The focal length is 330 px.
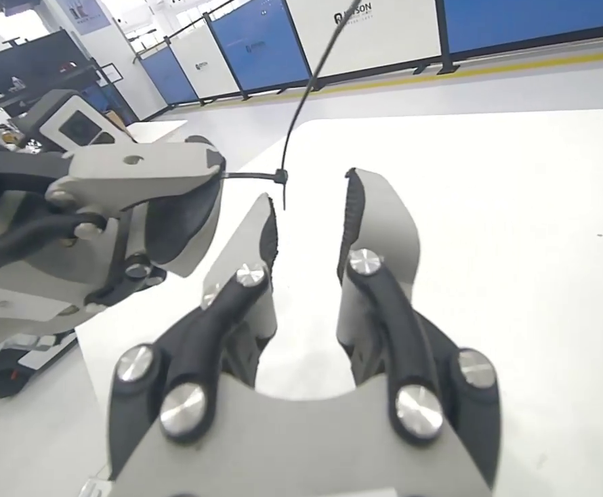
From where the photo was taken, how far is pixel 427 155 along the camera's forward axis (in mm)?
402

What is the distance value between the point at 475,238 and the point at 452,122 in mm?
244

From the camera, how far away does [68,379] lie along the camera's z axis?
1414 millimetres

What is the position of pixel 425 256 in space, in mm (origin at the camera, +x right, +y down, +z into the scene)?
(123, 5, 296)

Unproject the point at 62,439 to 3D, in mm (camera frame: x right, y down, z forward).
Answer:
(-842, 663, 1228)

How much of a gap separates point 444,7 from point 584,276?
235.6 cm

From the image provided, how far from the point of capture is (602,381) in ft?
0.61

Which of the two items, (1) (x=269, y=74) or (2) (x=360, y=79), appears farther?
(1) (x=269, y=74)

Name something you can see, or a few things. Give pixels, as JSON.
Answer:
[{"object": "black zip tie", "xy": [314, 75]}]

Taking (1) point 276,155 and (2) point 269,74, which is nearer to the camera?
(1) point 276,155

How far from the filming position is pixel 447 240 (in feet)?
0.98

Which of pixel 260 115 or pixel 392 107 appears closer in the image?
pixel 392 107

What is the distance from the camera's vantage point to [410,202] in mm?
354

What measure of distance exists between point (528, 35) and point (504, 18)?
17.8 cm

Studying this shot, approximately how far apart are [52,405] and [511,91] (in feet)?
8.58

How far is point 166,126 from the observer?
147.8 centimetres

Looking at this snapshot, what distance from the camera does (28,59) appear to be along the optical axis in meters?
3.40

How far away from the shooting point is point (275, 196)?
0.48 m
